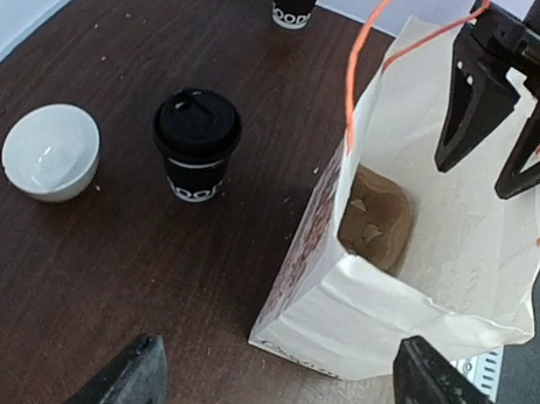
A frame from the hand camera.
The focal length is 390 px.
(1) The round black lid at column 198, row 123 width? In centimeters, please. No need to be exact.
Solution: 8 cm
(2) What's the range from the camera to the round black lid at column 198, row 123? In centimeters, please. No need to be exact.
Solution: 36 cm
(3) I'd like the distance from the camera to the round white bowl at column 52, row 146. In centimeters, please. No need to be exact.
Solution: 42 cm
